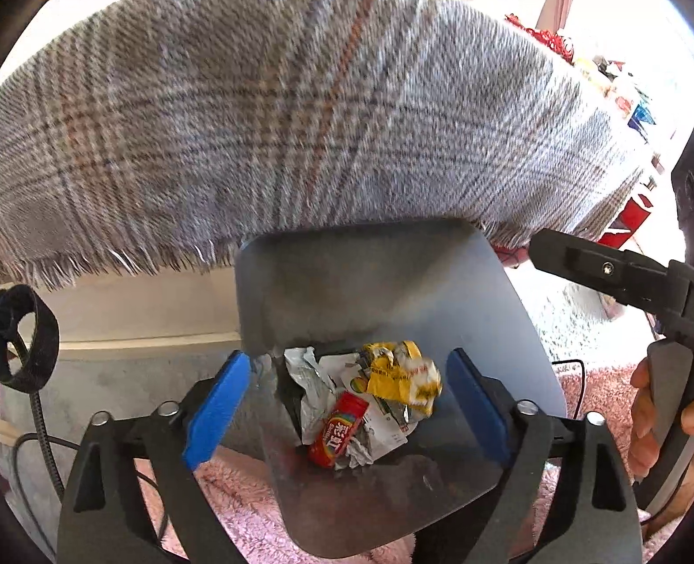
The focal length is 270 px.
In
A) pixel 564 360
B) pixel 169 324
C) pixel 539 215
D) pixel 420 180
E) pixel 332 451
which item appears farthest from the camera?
pixel 564 360

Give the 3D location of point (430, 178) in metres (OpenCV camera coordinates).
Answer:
(0.047, -0.059, 0.142)

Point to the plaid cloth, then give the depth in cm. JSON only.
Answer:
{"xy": [305, 127], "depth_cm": 9.8}

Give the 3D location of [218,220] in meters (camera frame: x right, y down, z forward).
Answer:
(-0.067, -0.032, 0.129)

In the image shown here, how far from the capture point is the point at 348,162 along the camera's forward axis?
12.1 centimetres

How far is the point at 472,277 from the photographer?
174 millimetres

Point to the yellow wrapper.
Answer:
(402, 376)

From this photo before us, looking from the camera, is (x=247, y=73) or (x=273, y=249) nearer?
(x=247, y=73)

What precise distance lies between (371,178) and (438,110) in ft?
0.164

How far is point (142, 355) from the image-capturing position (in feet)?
0.922

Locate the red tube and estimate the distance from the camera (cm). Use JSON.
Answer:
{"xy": [338, 429], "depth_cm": 11.0}

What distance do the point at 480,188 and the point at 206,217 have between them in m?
0.167

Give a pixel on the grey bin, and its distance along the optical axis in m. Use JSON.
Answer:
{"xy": [371, 277], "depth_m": 0.159}

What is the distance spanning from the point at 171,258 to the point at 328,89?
0.127 m

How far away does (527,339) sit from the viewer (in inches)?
6.23

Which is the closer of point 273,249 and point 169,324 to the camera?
point 273,249

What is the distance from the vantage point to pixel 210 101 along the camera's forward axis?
75mm

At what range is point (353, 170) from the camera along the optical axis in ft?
0.414

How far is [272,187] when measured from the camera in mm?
122

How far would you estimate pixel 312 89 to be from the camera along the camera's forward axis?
0.084 metres

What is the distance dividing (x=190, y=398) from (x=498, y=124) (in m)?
0.184
